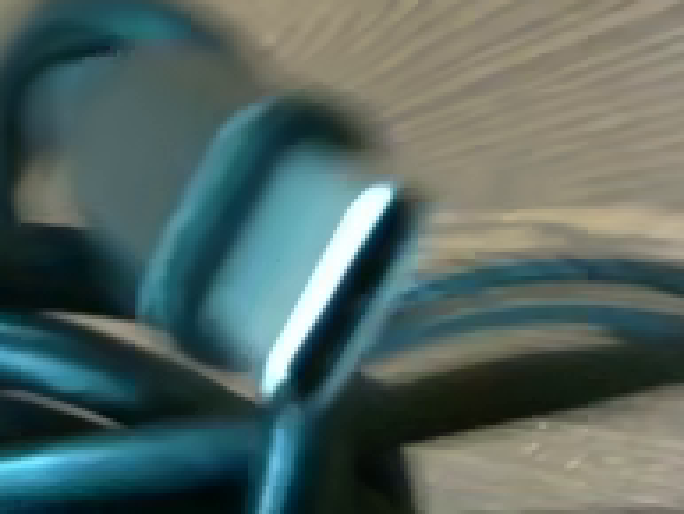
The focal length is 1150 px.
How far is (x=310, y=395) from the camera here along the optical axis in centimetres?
7.7

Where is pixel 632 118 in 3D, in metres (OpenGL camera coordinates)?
(0.107, 0.053, -0.462)

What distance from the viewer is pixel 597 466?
0.431 meters

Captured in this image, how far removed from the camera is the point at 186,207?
0.256ft

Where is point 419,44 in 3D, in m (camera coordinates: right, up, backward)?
(0.035, 0.103, -0.570)

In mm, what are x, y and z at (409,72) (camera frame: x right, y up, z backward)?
(30, 90, -571)

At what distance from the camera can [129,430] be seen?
0.275 feet

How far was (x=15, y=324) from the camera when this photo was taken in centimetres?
8.6

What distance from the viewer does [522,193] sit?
1.619 feet

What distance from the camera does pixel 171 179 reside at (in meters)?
0.080

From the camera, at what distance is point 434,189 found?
53.2cm

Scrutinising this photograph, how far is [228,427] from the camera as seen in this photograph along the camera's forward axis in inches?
3.25
